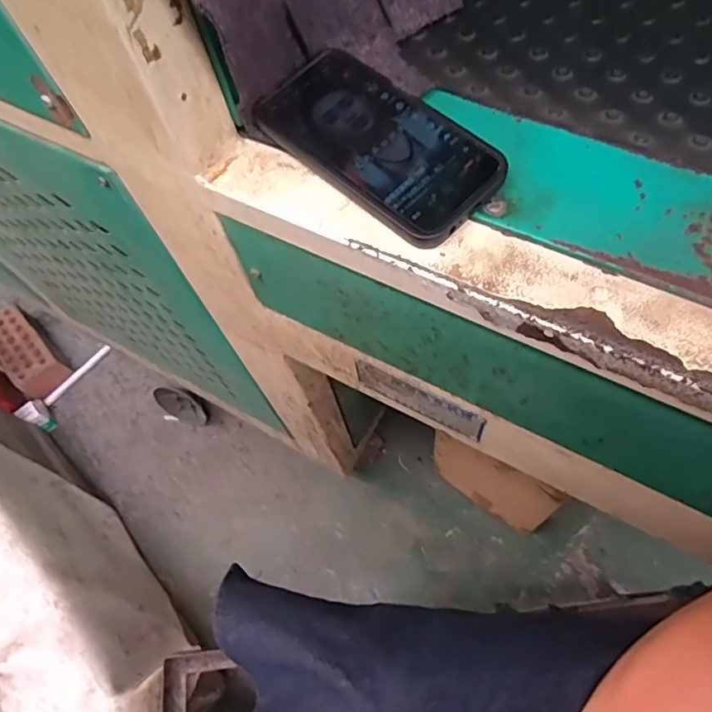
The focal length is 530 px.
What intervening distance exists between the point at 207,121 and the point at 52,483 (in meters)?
0.928

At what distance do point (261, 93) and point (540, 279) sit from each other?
0.221 metres

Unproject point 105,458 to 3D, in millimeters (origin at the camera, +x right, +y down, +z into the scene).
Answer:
(-584, 241, 1267)

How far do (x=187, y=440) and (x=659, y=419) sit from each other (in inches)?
44.31

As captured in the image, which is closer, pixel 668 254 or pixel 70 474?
pixel 668 254

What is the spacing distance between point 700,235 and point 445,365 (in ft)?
0.598

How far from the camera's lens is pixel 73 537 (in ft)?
3.176

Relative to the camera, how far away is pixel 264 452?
1.224m

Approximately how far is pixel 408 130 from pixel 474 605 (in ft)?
3.185

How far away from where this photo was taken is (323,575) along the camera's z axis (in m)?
1.084

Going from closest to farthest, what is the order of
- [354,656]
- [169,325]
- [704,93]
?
[354,656]
[704,93]
[169,325]

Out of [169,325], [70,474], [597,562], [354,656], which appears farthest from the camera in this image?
[70,474]

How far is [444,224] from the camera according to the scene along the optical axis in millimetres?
316

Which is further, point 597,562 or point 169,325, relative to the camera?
point 597,562

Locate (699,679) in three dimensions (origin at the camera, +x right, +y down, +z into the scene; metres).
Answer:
(0.184, 0.173, 0.272)

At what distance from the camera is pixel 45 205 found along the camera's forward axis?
23.89 inches

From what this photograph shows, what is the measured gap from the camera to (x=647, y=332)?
0.282 metres

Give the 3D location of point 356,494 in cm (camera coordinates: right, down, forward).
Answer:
(0.3, 30.3, 114.7)

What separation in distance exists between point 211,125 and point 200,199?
53mm

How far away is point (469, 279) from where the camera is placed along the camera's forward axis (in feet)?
1.016

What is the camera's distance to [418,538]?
43.04 inches

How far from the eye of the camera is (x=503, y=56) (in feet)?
1.383

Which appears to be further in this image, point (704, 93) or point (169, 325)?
point (169, 325)
